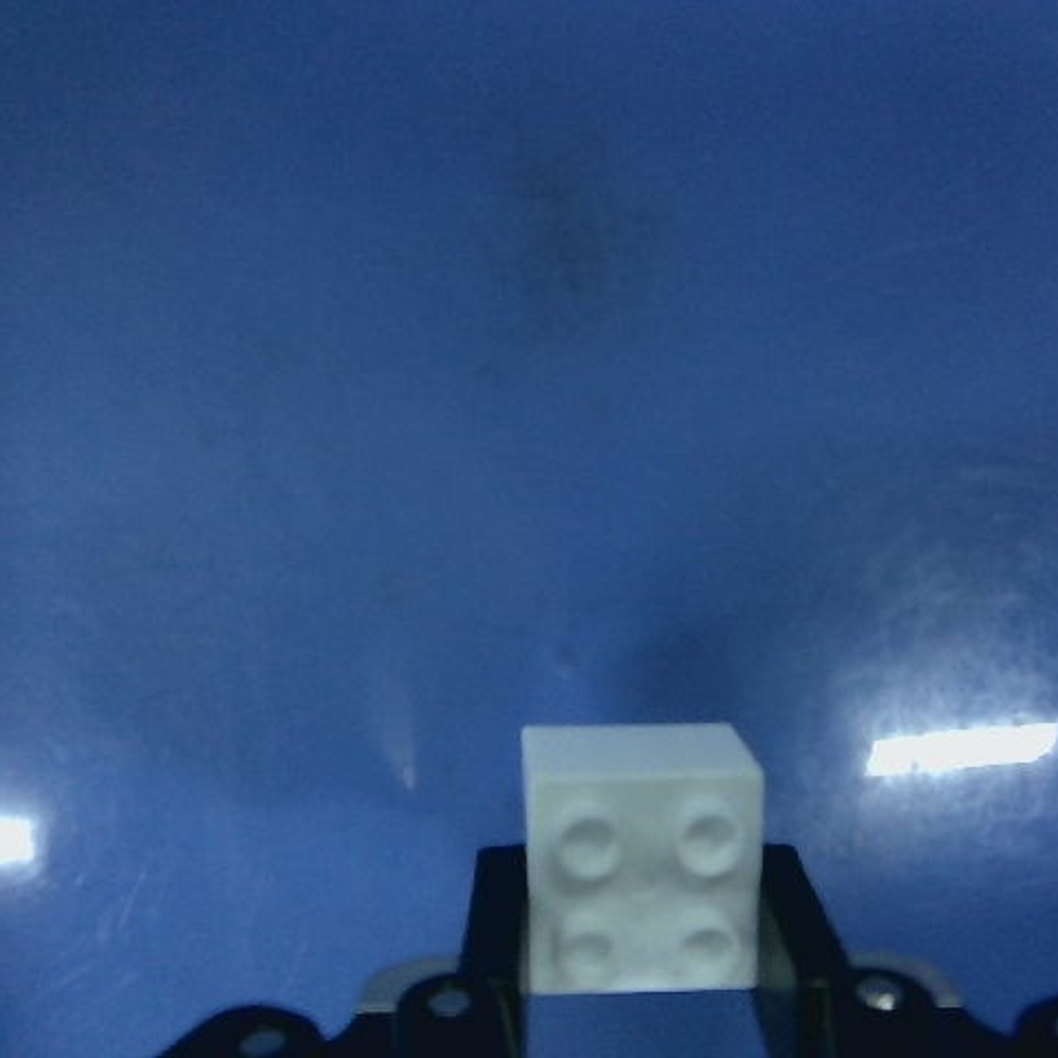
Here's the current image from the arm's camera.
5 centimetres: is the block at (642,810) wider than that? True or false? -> false
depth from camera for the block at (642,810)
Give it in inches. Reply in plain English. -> The z-distance from the camera to the block at (642,810) is 5.3 inches.
